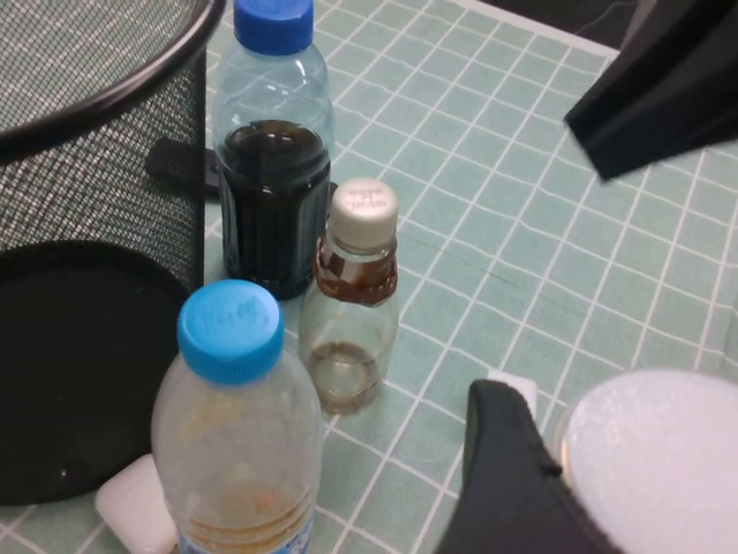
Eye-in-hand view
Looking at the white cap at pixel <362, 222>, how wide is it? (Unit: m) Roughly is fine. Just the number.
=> 0.03
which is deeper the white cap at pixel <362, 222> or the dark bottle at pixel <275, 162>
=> dark bottle
